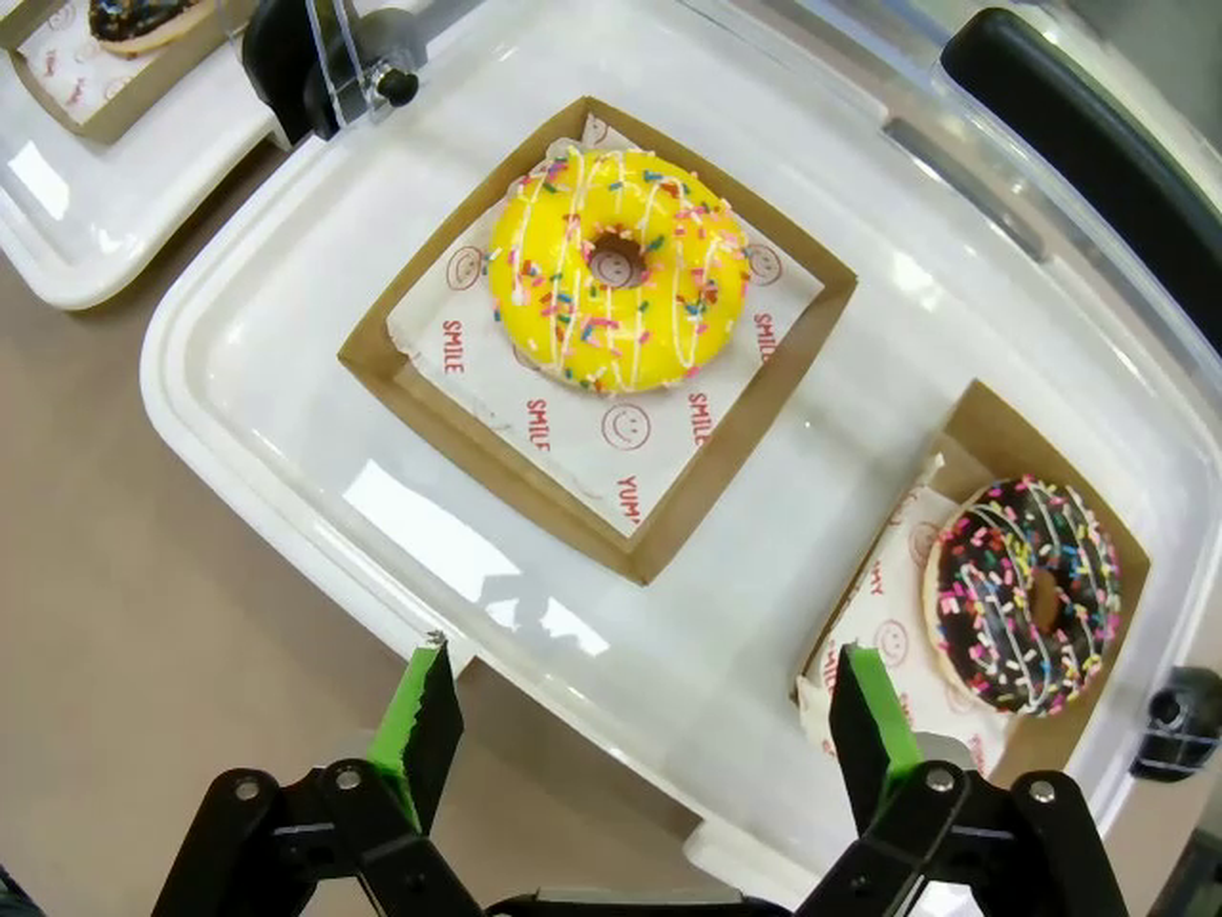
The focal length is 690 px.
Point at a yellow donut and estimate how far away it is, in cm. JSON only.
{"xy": [638, 335], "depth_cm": 22.8}
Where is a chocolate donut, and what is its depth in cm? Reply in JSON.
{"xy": [1024, 530], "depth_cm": 22.8}
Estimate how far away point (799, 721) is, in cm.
24.4
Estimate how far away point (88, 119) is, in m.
0.225
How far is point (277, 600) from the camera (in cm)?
23.7
